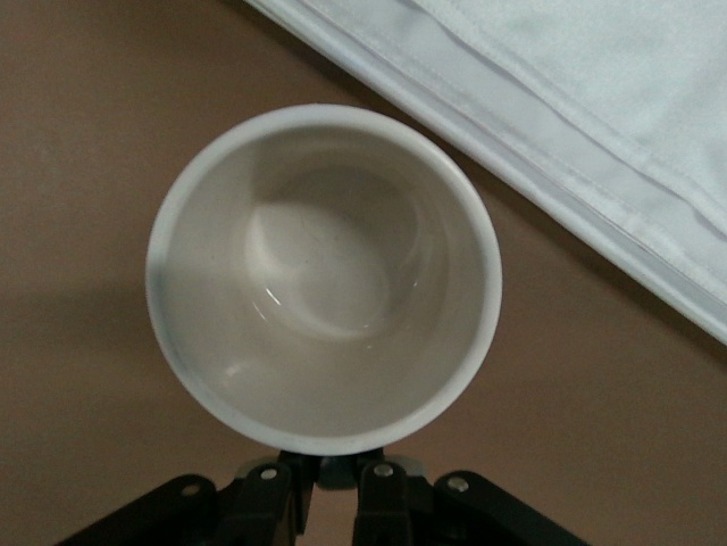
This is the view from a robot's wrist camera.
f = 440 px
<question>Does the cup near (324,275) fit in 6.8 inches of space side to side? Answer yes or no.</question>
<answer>yes</answer>
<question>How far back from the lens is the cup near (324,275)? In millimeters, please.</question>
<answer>179 millimeters</answer>
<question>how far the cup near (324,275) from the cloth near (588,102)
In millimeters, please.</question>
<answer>143 millimeters</answer>
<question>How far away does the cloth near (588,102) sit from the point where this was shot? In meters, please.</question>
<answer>0.198 meters</answer>
